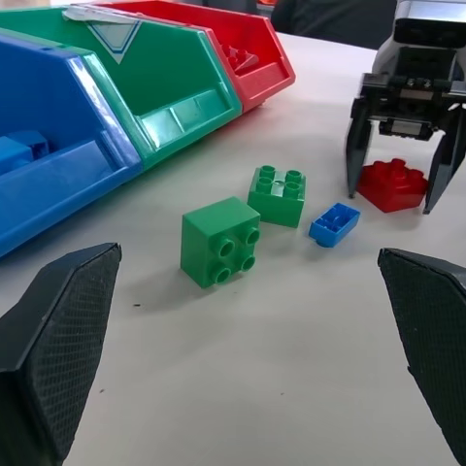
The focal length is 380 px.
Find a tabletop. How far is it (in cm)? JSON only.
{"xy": [302, 321], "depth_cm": 16.6}
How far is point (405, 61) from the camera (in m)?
0.245
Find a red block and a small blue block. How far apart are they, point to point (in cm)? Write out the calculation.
Red block: at (392, 184), depth ≈ 23.8 cm
Small blue block: at (334, 222), depth ≈ 21.4 cm
Gap across the image ≈ 5.0 cm
Depth gap = 23.8 - 21.4 = 2.4 cm
Total distance = √(gap across the image² + depth gap²) = √(5.0² + 2.4²) = 5.5 cm
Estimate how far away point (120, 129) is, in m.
0.197
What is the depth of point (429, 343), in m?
0.079
